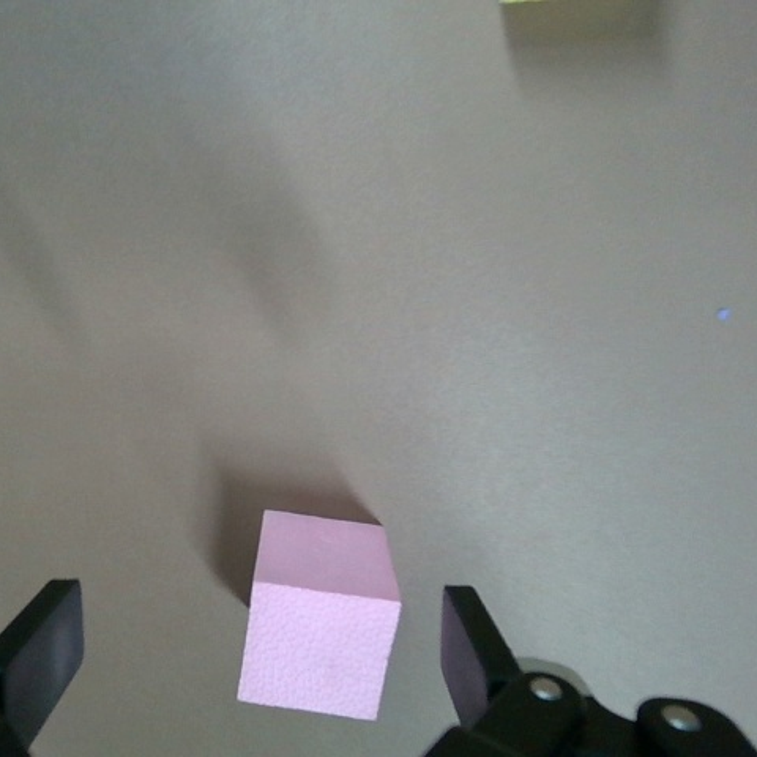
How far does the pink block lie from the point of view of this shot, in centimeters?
~24.6 centimetres
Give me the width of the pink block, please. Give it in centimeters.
~5.9 centimetres
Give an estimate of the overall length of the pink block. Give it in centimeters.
~8.4 centimetres
